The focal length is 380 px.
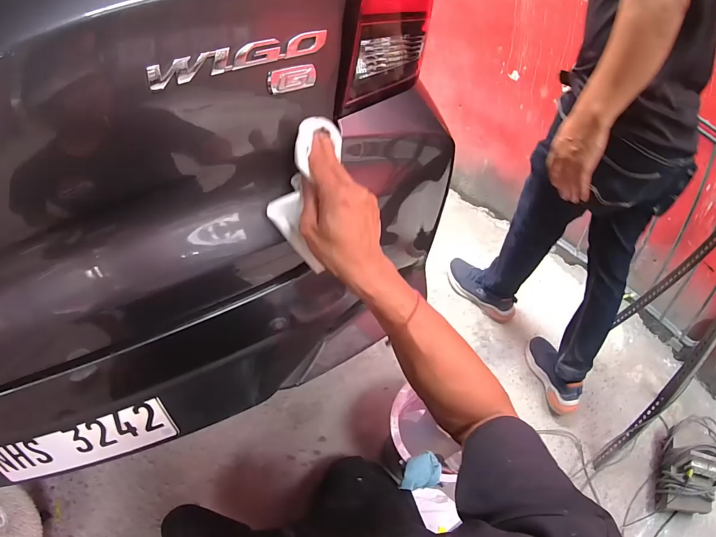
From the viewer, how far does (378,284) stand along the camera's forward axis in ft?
1.211

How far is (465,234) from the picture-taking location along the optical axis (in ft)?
5.203

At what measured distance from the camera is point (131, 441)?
1.686 ft

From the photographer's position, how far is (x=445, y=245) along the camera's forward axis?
1.458 metres

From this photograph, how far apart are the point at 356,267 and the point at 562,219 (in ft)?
2.527

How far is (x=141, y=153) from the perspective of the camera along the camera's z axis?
1.763 feet

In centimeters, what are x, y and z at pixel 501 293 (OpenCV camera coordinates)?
(48.7, 8.9, 119.4)

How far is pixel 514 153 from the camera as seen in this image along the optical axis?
190.3cm

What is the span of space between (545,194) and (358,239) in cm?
71.6

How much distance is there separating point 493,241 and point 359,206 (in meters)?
1.456

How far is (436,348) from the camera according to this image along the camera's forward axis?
36.9 cm

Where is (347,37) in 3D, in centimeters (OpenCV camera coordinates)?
(-0.2, -24.4, 34.4)

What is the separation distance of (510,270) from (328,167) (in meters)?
0.887

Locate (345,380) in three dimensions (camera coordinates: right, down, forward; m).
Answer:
(-0.027, 0.321, 1.038)

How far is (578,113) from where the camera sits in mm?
493

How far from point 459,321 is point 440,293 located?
16.4cm

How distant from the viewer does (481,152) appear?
2050 millimetres
